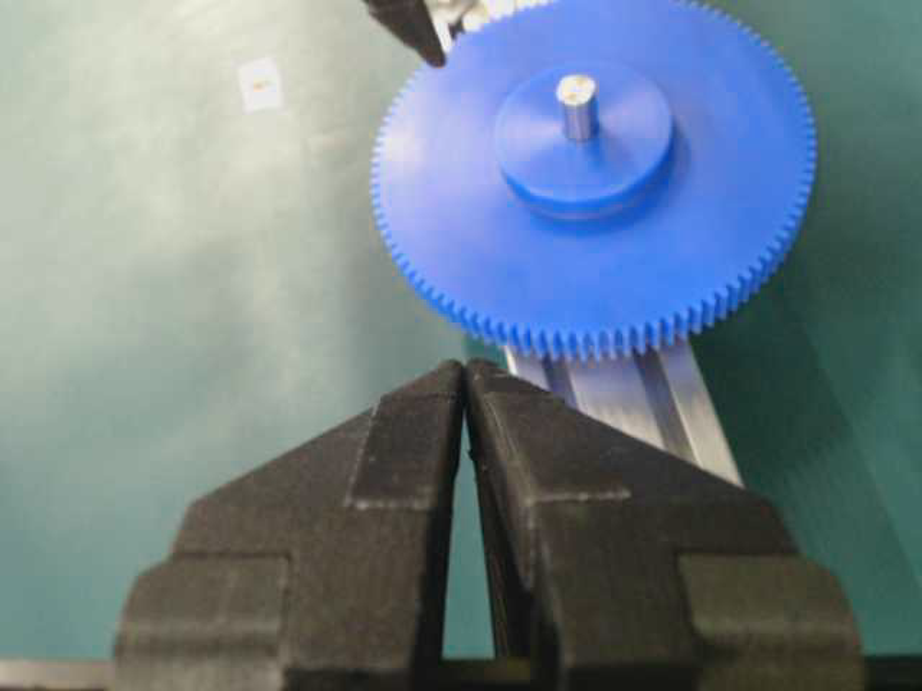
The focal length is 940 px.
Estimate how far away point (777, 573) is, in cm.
8.1
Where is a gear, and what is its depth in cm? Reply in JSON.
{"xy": [604, 259], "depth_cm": 28.1}
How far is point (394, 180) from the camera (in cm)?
30.6
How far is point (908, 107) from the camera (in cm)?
35.2
